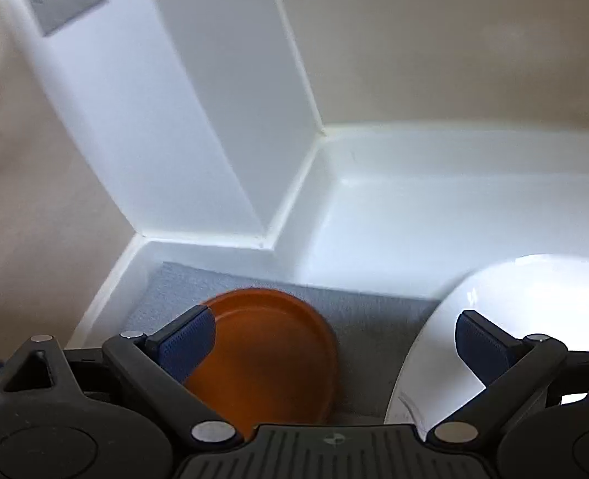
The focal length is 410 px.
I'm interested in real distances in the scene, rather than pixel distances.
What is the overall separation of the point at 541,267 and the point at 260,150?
220mm

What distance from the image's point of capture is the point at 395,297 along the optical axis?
0.983 ft

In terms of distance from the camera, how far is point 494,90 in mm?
311

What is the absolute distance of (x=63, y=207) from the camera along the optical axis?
30.3 cm

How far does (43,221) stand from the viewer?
28.5 cm

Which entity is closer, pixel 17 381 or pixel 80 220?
pixel 17 381

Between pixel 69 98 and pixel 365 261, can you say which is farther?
pixel 365 261

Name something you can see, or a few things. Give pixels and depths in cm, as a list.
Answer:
- large white plate (560, 305): 22.9 cm

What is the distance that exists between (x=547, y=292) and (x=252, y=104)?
249 millimetres

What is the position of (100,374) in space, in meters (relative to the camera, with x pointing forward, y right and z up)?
(0.087, -0.047, -0.032)

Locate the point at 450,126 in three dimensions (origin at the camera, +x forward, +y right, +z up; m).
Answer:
(0.349, 0.142, 0.103)

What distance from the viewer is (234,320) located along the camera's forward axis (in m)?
0.314

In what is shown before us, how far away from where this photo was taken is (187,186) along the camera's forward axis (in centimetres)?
30.9

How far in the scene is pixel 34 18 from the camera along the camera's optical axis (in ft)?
0.719

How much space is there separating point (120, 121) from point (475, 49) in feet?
0.938

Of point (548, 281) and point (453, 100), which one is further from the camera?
point (453, 100)

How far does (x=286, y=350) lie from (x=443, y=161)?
0.749 ft

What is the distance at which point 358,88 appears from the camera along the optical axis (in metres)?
0.358
